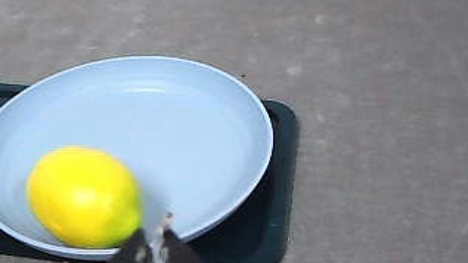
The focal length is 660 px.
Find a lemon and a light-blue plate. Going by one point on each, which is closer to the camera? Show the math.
Lemon: pixel (84, 194), depth: about 36.6 cm
Light-blue plate: pixel (182, 123), depth: about 47.8 cm
Compare the depths: 36.6 < 47.8
Closer: lemon
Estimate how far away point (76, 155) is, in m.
0.384
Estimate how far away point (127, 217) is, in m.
0.368
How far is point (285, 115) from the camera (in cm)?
48.3
